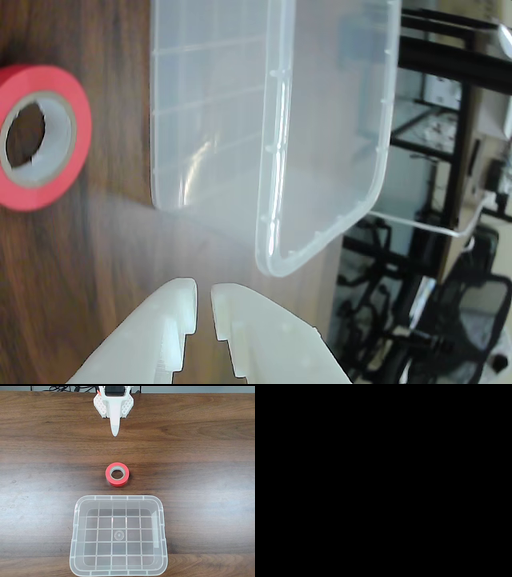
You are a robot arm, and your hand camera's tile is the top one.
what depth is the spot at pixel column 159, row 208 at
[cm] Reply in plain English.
The spot at pixel column 159, row 208 lies at roughly 26.6 cm from the camera.
